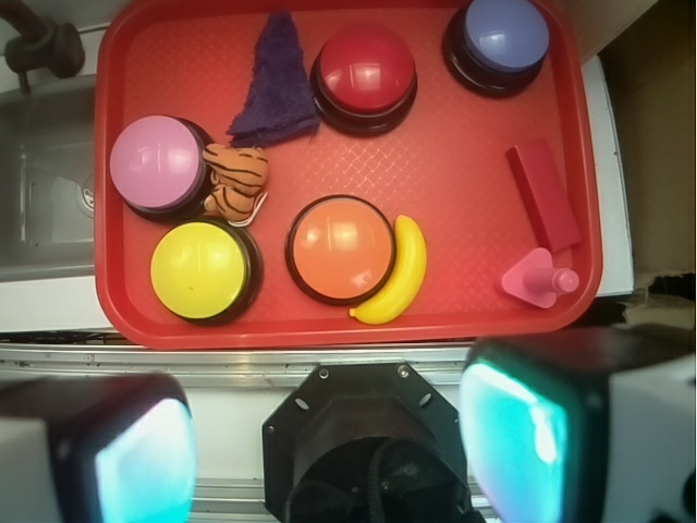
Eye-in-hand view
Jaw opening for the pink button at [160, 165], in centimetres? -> around 7.4 centimetres
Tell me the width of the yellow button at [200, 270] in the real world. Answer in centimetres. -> around 6.8 centimetres
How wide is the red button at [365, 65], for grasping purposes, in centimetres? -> around 7.2 centimetres
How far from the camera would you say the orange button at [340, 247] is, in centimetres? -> around 25.8 centimetres
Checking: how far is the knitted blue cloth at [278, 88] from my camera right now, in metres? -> around 0.284 metres
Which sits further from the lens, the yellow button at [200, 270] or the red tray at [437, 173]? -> the red tray
